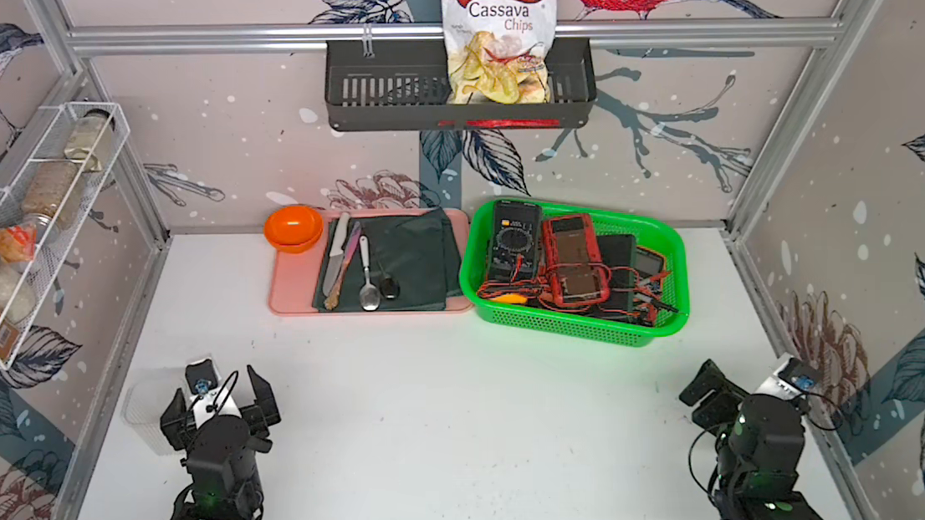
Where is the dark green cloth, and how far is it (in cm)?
(416, 249), 118.3 cm
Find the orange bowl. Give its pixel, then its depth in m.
(289, 229), 1.179 m
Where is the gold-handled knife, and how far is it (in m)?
(336, 262), 1.173 m
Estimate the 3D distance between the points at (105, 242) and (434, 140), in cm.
63.8
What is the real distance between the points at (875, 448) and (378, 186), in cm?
94.0
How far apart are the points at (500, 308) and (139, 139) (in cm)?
72.9
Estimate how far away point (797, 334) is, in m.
1.10
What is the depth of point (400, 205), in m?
1.25
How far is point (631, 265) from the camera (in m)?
1.02
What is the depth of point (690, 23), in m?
0.96
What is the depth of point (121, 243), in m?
1.15
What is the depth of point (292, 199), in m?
1.23
